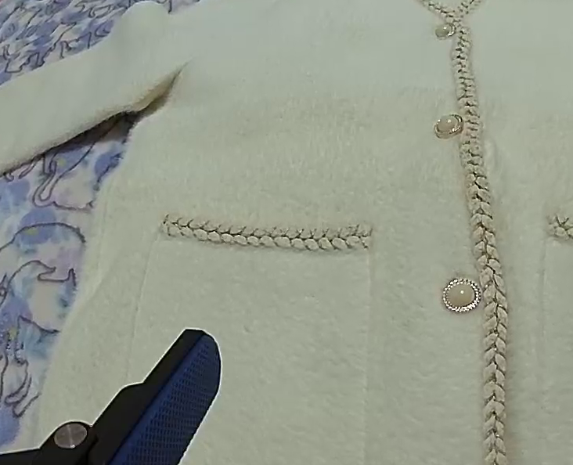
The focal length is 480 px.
Prompt: How much distance separates the camera from the surface at (202, 340)? Tell me briefly.
Response: The surface at (202, 340) sits about 115 mm away.

Prompt: What's the depth of the surface at (486, 114) in this frame? Tell me briefly.
Response: The surface at (486, 114) sits about 333 mm away.

Prompt: From the camera, how far is the surface at (4, 307)? Tell me briefly.
Response: 354 mm from the camera.

Prompt: Report the depth value at the surface at (161, 225). Tell me briefly.
Response: Roughly 343 mm.

